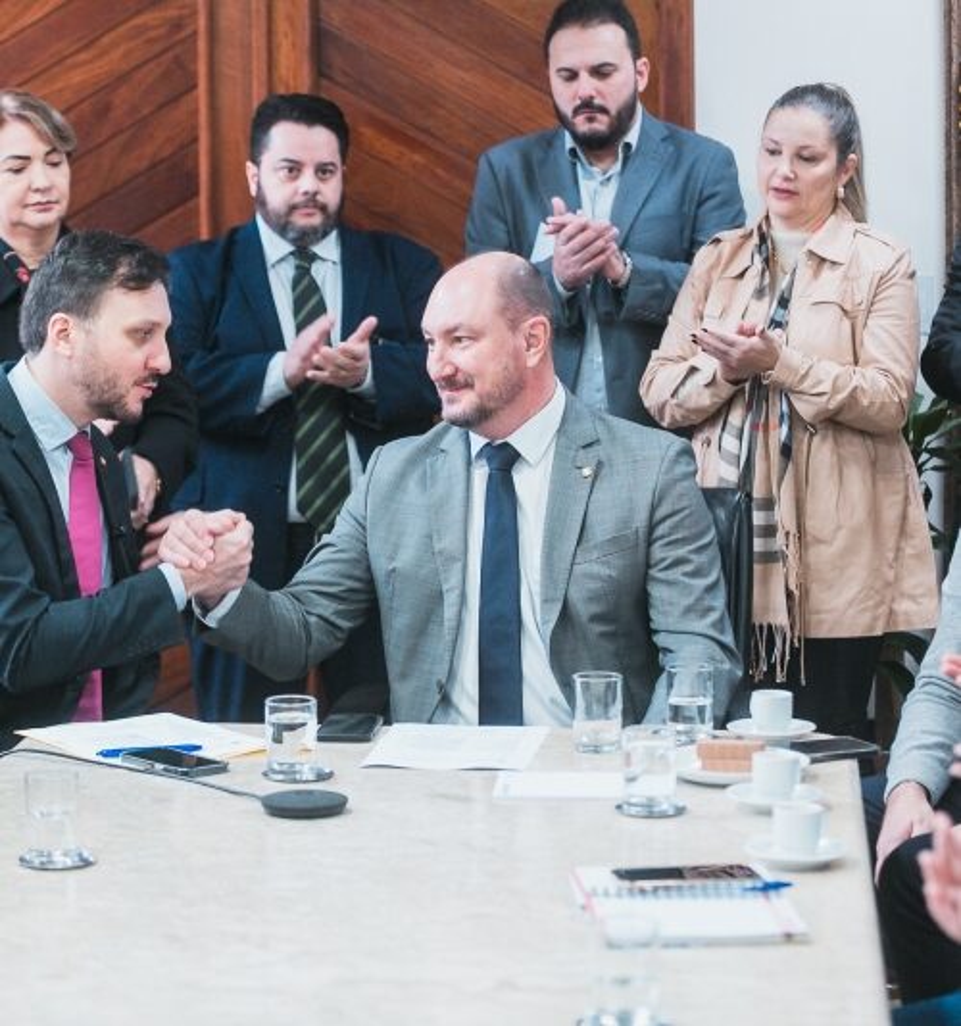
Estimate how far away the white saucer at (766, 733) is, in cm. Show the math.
Edges: (726, 731), (815, 730)
True size across the view ≈ 12.3 cm
Size in pixels = √((815 - 726)² + (731 - 730)²) = 89 px
Focal length ≈ 1910 px
Distance = focal length · true size / size in pixels = 1910 · 12.3 / 89 = 264.0 cm
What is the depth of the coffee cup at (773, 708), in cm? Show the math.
Edges: (771, 688), (771, 733)
True size across the view ≈ 6.2 cm
Size in pixels = 733 - 688 = 45 px
Distance = focal length · true size / size in pixels = 1910 · 6.2 / 45 = 263.2 cm
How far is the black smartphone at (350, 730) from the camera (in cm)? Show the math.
Edges: (318, 727), (380, 728)
True size across the view ≈ 8.9 cm
Size in pixels = √((380 - 318)² + (728 - 727)²) = 62 px
Distance = focal length · true size / size in pixels = 1910 · 8.9 / 62 = 274.2 cm
